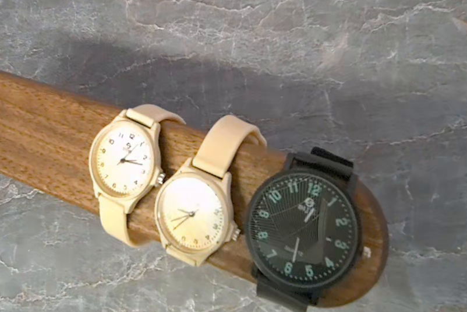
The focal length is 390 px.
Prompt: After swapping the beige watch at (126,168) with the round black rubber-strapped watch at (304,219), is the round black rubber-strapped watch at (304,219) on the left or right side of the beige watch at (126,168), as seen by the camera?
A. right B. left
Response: B. left

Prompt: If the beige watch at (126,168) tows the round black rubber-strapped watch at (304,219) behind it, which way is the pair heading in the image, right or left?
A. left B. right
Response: A. left

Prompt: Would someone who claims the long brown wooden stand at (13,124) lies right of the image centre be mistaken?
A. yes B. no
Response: A. yes

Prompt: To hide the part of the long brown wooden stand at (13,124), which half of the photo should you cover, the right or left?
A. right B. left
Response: B. left

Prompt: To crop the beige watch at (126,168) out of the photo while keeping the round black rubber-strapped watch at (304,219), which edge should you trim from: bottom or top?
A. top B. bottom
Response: A. top

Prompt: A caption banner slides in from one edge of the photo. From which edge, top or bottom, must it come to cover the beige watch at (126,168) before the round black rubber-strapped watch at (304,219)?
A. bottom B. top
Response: B. top

